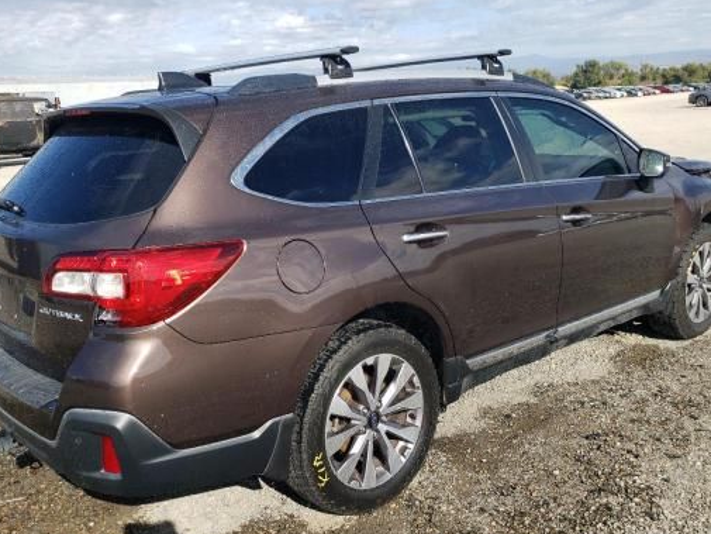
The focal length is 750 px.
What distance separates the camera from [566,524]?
2.97m

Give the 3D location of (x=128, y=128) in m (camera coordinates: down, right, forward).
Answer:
(-0.53, -0.88, 2.87)

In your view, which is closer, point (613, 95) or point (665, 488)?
point (665, 488)

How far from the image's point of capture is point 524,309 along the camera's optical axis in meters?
3.67

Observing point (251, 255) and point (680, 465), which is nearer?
point (251, 255)

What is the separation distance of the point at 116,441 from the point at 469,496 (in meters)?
1.55

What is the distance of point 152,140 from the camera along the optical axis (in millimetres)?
2758

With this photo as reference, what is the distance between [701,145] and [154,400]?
59.7ft

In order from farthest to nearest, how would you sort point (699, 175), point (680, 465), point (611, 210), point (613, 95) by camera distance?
point (613, 95) → point (699, 175) → point (611, 210) → point (680, 465)

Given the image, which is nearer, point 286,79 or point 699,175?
point 286,79

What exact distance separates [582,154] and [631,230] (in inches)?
20.2

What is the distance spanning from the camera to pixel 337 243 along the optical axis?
2.84 meters

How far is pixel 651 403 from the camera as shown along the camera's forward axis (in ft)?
13.4

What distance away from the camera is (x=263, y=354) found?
8.64ft

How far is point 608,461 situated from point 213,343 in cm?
201

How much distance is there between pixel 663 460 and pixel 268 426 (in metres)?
1.92

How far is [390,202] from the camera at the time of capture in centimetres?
312

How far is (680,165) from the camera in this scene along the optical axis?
5.07 m

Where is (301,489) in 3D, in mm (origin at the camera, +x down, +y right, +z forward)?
(871, -210, 2905)

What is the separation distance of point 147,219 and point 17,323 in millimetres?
801

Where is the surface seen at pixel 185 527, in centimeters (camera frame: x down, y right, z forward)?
(108, -70, 305)

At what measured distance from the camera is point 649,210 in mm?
4417

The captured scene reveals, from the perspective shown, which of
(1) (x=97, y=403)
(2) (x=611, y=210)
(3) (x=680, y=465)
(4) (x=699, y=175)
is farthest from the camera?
(4) (x=699, y=175)
